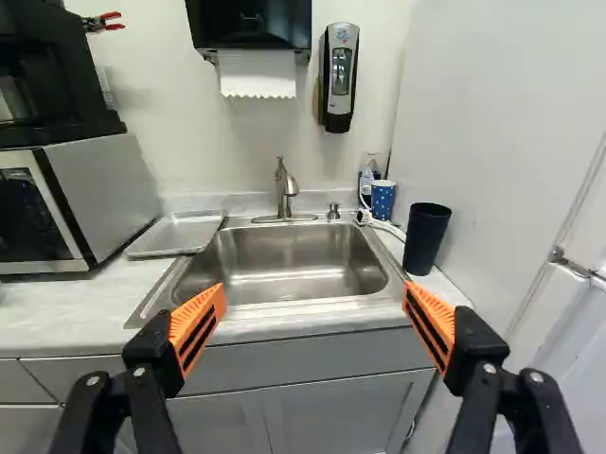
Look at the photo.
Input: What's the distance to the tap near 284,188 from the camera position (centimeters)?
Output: 66.9cm
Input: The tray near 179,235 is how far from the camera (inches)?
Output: 30.3in
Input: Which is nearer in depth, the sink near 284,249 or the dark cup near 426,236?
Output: the dark cup
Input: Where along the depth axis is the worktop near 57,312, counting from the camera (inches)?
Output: 18.8in
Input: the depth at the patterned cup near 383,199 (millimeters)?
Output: 820mm
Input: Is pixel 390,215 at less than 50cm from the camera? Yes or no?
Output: no
